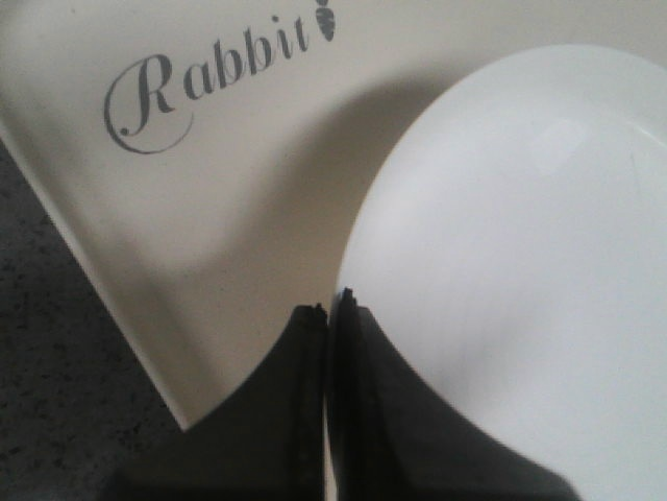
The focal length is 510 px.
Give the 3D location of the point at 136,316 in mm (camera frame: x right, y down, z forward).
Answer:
(-64, 29, 165)

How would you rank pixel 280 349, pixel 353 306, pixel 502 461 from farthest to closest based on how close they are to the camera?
pixel 353 306, pixel 280 349, pixel 502 461

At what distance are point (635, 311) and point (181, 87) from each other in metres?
0.181

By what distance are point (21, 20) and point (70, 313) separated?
9.6 centimetres

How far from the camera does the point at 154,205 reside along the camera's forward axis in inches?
6.81

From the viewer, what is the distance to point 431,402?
3.01 inches

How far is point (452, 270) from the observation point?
0.165 m

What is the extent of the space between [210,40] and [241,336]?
10.8 cm

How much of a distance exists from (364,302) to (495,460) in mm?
95

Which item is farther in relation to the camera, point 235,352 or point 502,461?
point 235,352

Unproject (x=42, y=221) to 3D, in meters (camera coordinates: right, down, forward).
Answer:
(-0.093, -0.002, 0.163)

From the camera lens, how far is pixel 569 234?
0.178 meters

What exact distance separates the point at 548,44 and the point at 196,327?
0.208 metres

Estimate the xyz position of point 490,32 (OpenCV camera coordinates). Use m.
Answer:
(0.071, -0.089, 0.235)

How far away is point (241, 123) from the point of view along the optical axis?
187mm

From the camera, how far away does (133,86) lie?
6.99 inches

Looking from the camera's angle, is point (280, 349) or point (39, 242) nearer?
point (280, 349)

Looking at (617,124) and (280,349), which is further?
(617,124)

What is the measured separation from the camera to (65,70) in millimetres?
171

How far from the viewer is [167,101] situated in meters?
0.180

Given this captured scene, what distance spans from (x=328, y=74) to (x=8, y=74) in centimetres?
10.8

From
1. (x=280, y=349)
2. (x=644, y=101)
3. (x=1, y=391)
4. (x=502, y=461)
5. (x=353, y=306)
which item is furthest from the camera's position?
(x=644, y=101)

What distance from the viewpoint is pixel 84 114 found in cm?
17.1
